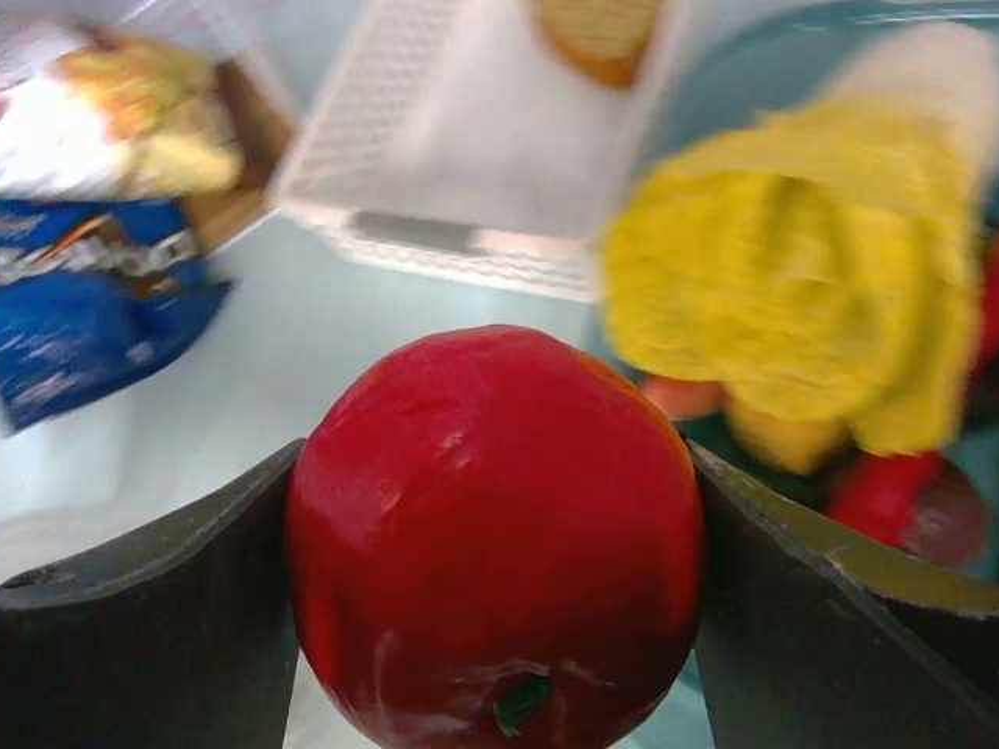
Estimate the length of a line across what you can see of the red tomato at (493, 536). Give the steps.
Real span: about 6.5 cm
Endpoints: (287, 536), (704, 536)
Span in pixels = 704 - 287 = 417 px
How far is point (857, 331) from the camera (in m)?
0.235
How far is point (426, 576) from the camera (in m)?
0.089
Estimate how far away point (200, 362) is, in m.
0.481
